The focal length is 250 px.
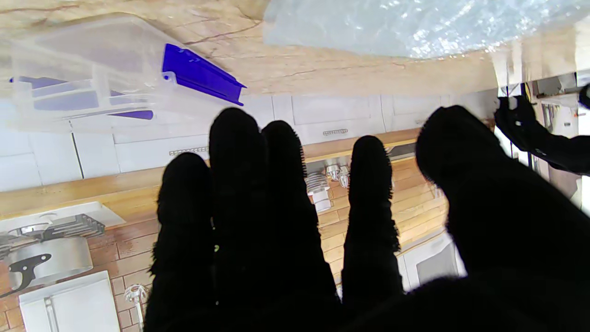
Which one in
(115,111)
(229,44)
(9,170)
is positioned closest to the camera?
(115,111)

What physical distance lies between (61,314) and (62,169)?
227 mm

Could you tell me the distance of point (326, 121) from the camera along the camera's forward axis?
63.8 cm

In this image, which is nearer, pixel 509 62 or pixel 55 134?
pixel 55 134

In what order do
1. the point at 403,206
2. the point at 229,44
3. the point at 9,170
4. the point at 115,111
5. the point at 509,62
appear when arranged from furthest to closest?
1. the point at 403,206
2. the point at 509,62
3. the point at 9,170
4. the point at 229,44
5. the point at 115,111

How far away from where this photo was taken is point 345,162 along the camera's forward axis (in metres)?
0.660

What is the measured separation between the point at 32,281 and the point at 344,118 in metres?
0.675

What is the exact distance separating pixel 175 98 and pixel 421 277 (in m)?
0.835

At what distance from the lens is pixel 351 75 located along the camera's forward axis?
429mm

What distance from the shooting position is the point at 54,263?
0.390m

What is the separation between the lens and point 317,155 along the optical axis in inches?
24.61

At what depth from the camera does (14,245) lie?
0.365 metres

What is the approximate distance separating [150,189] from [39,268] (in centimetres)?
19.0

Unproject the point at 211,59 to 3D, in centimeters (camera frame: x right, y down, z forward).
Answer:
(-9.5, -12.1, 28.6)

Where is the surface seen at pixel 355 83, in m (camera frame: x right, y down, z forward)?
(0.121, -0.162, 0.498)

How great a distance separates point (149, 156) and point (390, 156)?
622mm

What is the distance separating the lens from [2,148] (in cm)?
35.5

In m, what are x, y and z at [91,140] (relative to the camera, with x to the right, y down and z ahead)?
(-0.334, -0.041, 0.410)

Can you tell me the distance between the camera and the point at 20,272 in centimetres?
36.8

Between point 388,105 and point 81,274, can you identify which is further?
point 388,105

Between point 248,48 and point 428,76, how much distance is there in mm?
412

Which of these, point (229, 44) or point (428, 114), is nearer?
point (229, 44)

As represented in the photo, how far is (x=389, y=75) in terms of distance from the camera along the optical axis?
471mm
